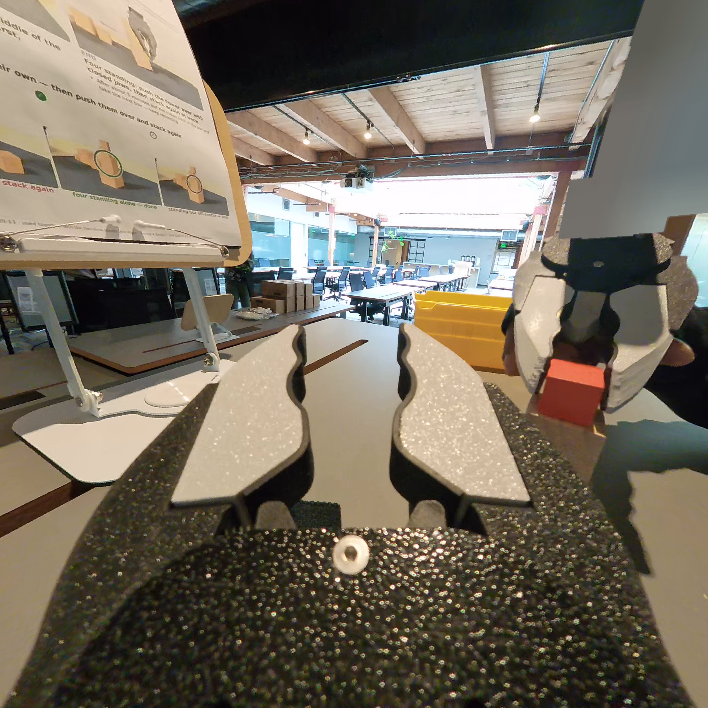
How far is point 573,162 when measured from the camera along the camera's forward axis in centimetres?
471.1

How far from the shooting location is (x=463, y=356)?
506 mm

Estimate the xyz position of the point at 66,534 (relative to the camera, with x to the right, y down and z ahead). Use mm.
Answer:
(-171, 107, 177)

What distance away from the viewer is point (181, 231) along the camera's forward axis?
0.33 metres

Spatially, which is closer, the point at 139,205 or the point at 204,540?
the point at 204,540

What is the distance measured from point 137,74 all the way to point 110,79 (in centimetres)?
3.6

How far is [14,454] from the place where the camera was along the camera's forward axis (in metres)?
0.24

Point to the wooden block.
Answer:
[567,446]

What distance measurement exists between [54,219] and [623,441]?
57.9 cm

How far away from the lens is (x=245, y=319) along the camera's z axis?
2452 mm

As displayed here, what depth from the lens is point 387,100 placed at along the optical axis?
13.060ft

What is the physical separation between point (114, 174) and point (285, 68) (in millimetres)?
3134

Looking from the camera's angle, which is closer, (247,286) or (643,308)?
(643,308)

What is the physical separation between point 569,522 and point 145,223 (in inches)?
15.54

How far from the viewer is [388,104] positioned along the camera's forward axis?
4039 mm

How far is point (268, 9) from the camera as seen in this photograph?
227.8cm

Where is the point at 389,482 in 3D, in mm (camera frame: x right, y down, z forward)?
(28, 102, 236)
